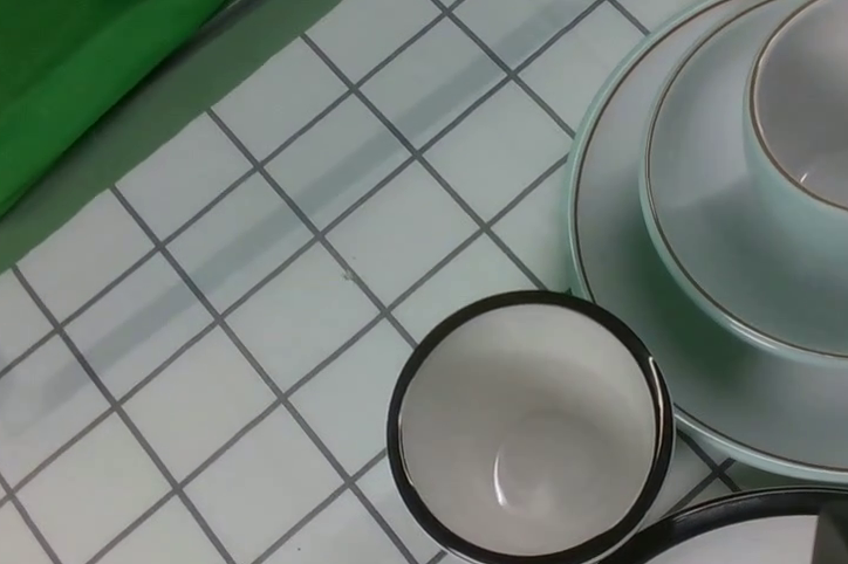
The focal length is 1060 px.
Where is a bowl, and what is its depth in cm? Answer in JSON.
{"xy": [532, 430], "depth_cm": 34.2}
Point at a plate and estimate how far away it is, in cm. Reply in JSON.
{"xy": [823, 424], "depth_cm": 33.0}
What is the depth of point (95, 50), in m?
0.41
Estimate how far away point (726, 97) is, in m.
0.34
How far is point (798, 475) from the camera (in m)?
0.32
